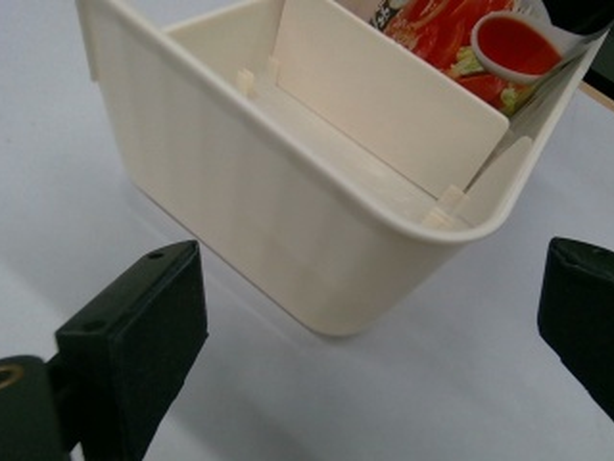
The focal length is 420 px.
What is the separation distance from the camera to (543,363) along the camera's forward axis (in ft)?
0.61

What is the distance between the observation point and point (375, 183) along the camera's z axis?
219 millimetres

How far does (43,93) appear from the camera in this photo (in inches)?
8.07

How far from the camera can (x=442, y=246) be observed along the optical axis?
92 millimetres

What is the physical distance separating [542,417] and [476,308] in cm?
5.3

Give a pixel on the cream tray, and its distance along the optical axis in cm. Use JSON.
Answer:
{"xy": [315, 239], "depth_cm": 11.4}

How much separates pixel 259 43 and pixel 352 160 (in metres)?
0.08

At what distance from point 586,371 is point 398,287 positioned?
5.0 cm

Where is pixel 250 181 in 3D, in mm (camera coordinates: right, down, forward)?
(-15, -13, 116)

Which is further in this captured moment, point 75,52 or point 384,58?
point 75,52

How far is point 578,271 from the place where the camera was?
0.08m

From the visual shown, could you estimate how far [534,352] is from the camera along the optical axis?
19.0 cm

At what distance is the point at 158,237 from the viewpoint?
0.583 ft

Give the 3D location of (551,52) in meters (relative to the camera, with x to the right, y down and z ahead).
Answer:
(0.099, -0.072, 0.161)

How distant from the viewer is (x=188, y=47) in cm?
18.1

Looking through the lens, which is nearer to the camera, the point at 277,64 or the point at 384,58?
the point at 384,58

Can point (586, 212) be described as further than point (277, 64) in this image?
Yes

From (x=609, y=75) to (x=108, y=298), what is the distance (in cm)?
181.1
